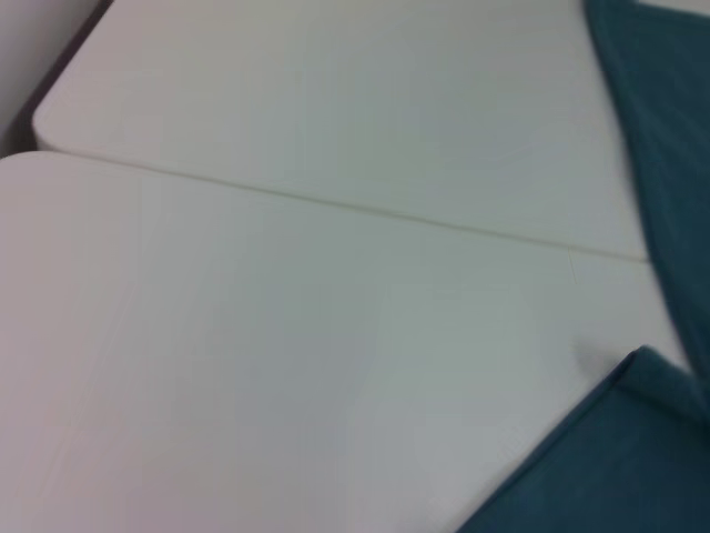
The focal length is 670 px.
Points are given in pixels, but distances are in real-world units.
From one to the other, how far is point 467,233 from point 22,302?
0.680 ft

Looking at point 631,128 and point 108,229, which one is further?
point 631,128

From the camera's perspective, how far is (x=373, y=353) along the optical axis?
0.284m

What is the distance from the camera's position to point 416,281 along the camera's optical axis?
317 millimetres

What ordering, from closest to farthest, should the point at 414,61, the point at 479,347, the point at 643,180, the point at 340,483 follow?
1. the point at 340,483
2. the point at 479,347
3. the point at 643,180
4. the point at 414,61

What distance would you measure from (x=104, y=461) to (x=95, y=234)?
0.368 ft

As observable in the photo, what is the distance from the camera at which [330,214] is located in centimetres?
33.9

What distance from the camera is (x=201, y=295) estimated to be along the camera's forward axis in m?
0.291

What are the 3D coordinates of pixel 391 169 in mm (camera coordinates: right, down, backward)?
(24, -56, -372)

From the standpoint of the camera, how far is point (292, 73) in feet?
1.386

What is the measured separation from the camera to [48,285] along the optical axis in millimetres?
282

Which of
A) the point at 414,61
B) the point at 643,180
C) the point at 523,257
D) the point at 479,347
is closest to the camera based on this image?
the point at 479,347

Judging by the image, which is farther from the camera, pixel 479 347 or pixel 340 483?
pixel 479 347

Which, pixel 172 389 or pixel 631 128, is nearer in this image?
pixel 172 389

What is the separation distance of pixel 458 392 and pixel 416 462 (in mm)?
38

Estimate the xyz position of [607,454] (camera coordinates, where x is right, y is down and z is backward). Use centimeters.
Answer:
(10.1, 7.2, -26.6)

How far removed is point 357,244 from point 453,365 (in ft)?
0.256

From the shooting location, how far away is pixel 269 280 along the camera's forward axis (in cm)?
30.3

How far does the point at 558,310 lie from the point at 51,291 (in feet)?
0.735

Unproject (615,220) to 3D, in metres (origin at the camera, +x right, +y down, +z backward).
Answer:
(0.146, -0.028, -0.373)

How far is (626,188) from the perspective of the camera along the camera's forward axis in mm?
395

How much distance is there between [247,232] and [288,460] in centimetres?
11.8

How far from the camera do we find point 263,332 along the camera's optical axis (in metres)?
0.283
